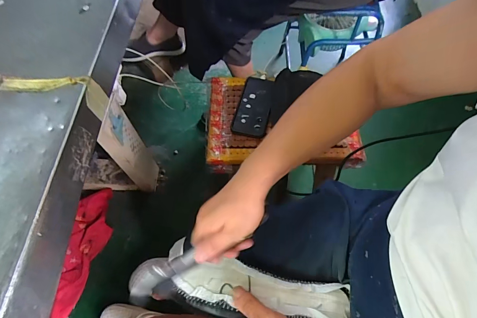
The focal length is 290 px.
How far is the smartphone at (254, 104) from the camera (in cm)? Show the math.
Opposite edges: (258, 78), (247, 136)
Physical span across the line of sight ≈ 14.6 cm
Span in pixels = √((258 - 247)² + (136 - 78)²) = 59 px
Distance from the camera = focal length · physical span / span in pixels = 290 · 14.6 / 59 = 71.8 cm
